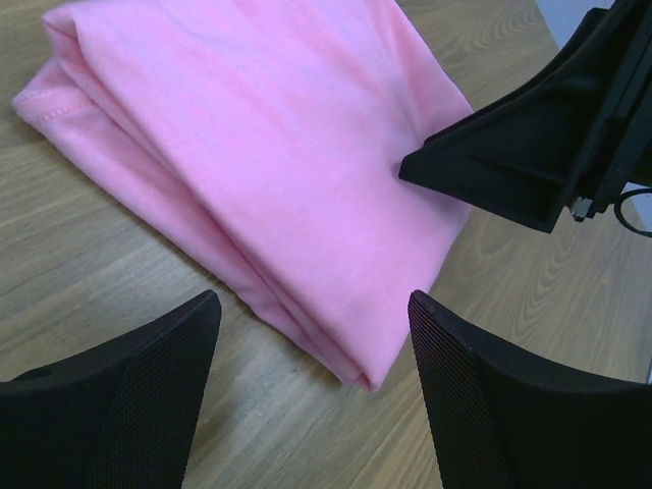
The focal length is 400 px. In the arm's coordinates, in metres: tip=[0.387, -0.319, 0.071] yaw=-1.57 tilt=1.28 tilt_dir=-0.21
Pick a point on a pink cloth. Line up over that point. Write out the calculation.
Pink cloth: pixel (252, 126)
Spot straight below the gripper: (257, 317)
Error right in the image ~ -0.020 m
Error up in the image ~ 0.082 m
Image right, in the arm's axes = (cos(yaw), sin(yaw)) = (cos(-1.57), sin(-1.57)) = (0.001, -1.000)
Image up, in the arm's axes = (-sin(yaw), cos(yaw)) = (1.000, 0.001)
Move = error right * image right + error up * image up = -0.020 * (0.001, -1.000) + 0.082 * (1.000, 0.001) = (0.082, 0.020) m
New position = tip + move = (0.387, -0.319) + (0.082, 0.020) = (0.469, -0.299) m
Distance to move = sqrt(0.082**2 + 0.020**2) = 0.084 m
Lined up before the move (within 0.02 m)? 0.084 >= 0.02, so no
